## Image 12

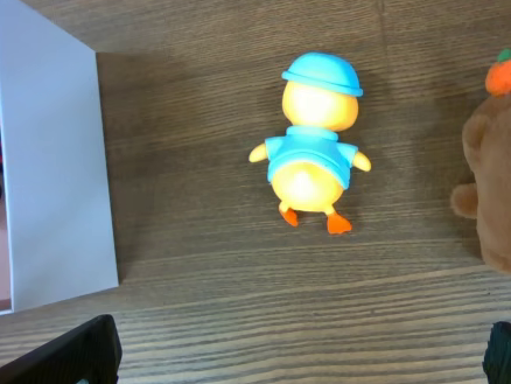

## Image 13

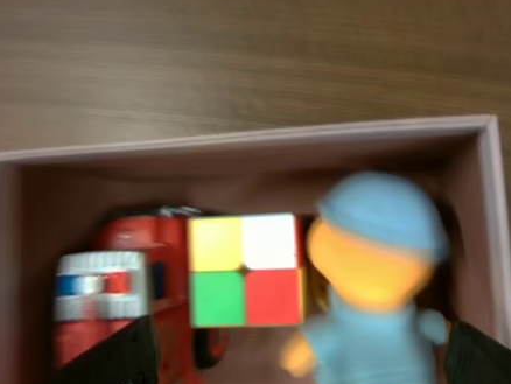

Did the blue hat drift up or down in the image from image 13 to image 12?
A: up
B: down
A
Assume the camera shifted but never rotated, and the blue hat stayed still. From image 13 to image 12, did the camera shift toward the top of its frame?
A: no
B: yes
A
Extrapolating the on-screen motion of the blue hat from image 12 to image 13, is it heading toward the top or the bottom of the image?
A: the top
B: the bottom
B
